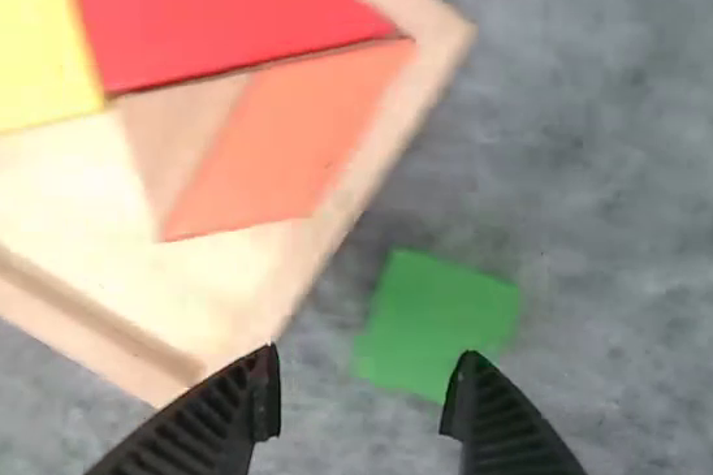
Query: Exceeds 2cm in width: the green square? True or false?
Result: true
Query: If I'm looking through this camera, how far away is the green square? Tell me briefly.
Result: 15cm or so.
